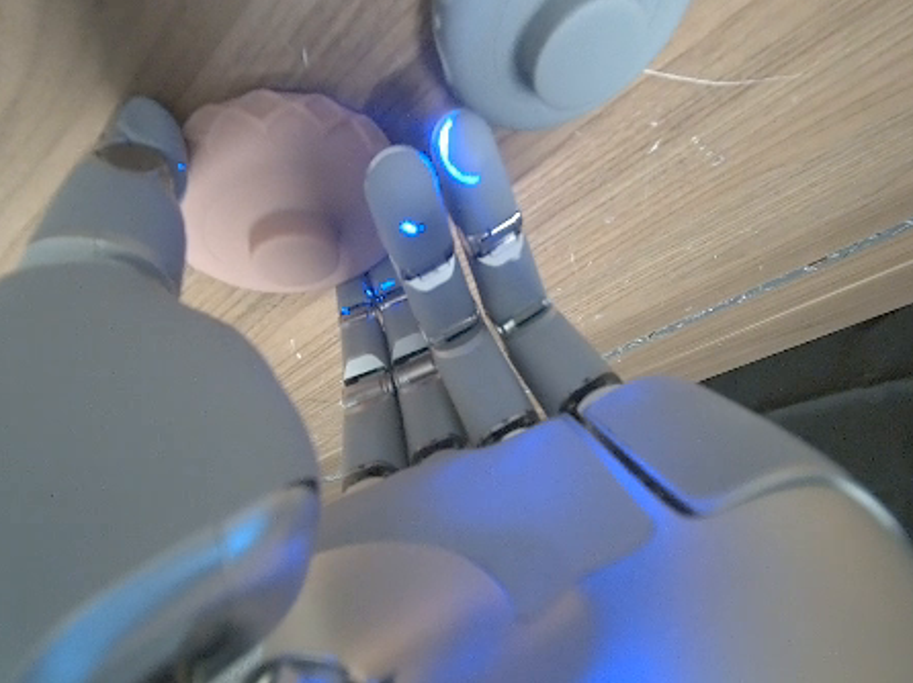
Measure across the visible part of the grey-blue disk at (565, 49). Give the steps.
Actual size: about 5.6 cm
Endpoints: (437, 49), (662, 49)
Apparent size = 662 - 437 = 225 px
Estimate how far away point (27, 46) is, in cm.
9.8
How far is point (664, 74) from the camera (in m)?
0.142
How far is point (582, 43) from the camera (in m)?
0.097
